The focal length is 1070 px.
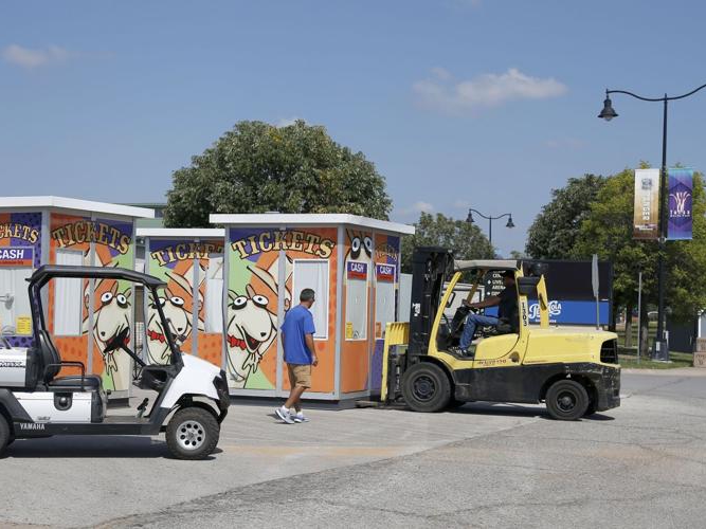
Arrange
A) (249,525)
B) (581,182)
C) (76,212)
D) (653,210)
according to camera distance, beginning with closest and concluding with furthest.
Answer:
1. (249,525)
2. (76,212)
3. (653,210)
4. (581,182)

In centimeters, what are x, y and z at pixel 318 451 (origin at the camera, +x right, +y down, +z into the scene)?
(-39, 209, 1193)

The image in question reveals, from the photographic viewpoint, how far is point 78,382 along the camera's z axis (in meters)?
10.7

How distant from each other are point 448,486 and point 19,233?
777 cm

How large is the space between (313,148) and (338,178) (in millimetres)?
1594

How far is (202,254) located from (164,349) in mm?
2351

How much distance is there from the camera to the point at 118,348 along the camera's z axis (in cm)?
1501

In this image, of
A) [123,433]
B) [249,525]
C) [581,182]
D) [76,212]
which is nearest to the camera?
[249,525]

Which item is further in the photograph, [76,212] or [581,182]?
[581,182]

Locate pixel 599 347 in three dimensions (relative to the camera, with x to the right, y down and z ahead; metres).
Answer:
(3.61, 1.22, 15.62)

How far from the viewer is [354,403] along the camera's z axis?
661 inches

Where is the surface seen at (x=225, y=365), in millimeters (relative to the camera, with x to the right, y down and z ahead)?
(-2015, 1603, 16976)

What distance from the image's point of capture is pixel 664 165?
37.3m

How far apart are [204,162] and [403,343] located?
2930cm

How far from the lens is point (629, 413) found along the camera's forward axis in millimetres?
17530

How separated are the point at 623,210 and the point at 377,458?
3657cm

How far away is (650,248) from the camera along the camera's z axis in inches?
1755

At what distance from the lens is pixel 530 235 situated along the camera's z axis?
70751 millimetres

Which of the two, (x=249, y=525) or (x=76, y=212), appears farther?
(x=76, y=212)

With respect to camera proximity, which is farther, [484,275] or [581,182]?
[581,182]

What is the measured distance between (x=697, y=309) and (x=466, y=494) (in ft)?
120

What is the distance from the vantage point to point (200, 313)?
1898 cm

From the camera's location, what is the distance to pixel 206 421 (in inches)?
428
